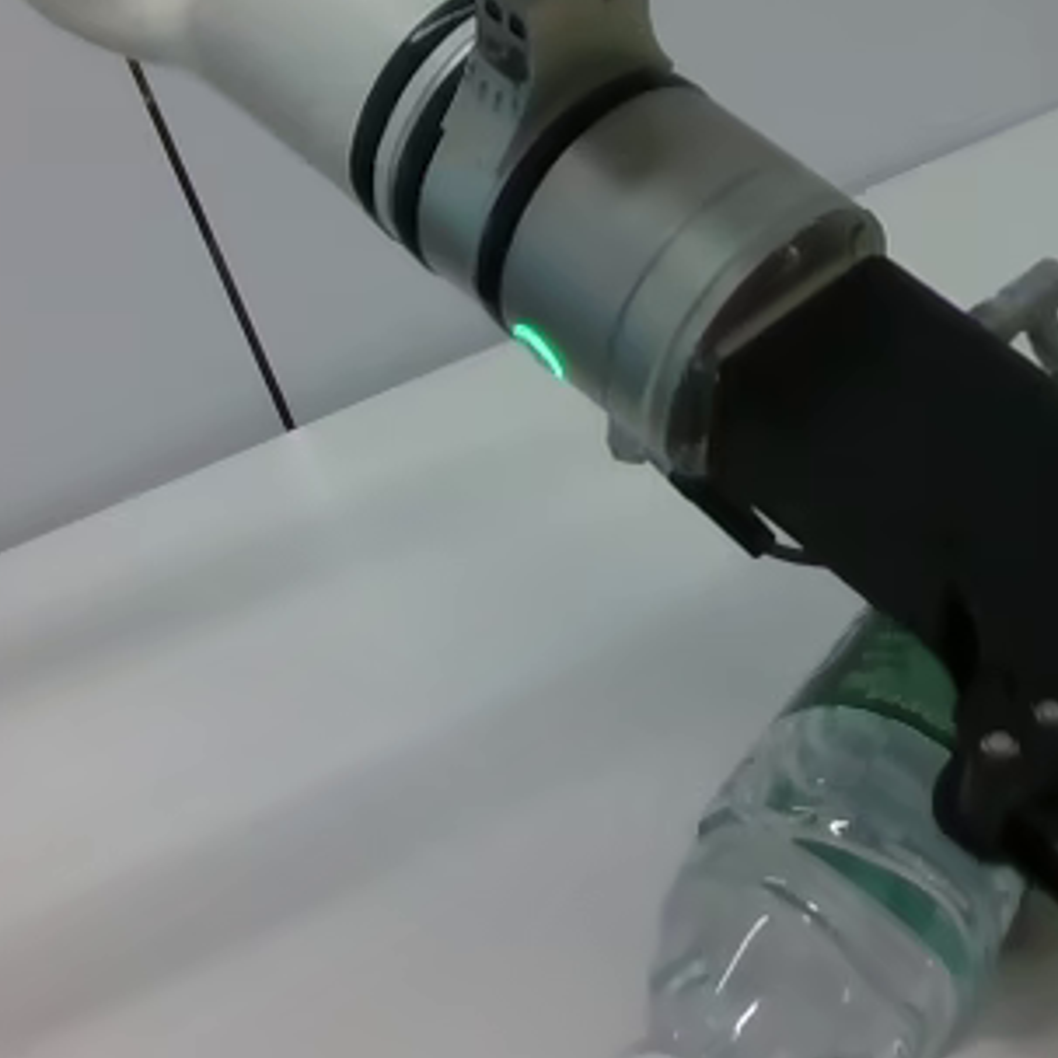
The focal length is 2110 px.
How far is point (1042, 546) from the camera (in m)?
0.321
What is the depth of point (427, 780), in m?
0.564
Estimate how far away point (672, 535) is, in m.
0.661
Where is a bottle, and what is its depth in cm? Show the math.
Location: (832, 934)
Opposite edges: (681, 867), (977, 1001)
Size in pixels = √((977 − 681)² + (1001 − 867)²) = 325 px
Real size ≈ 6.0 cm
Depth = focal length × real size / size in pixels = 2110 × 6.0 / 325 = 39.0 cm
